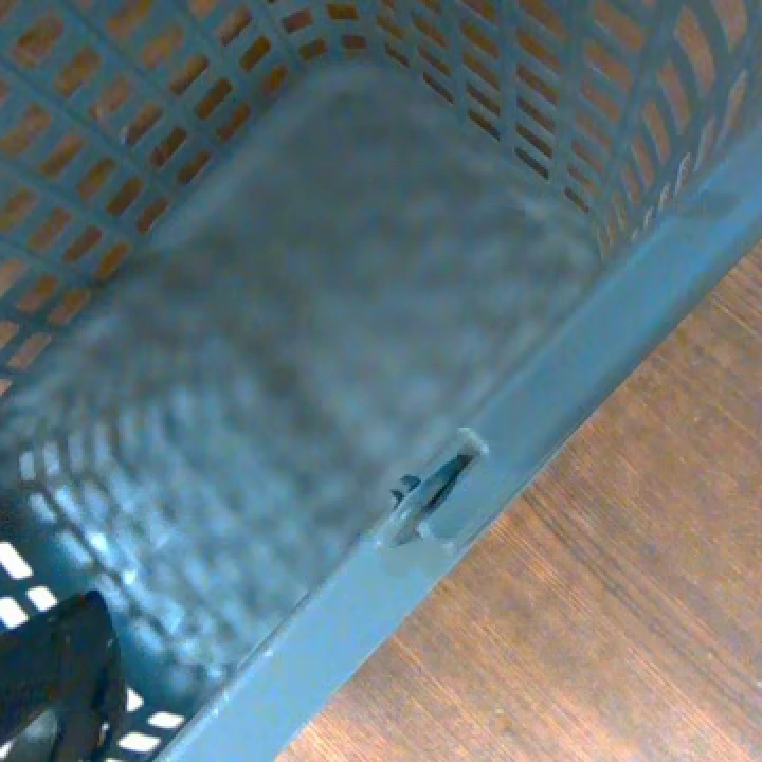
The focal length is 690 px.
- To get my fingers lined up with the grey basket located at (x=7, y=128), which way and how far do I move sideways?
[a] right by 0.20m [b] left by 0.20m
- b
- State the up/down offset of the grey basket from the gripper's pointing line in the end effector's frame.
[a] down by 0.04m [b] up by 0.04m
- b
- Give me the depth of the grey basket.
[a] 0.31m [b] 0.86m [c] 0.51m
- a
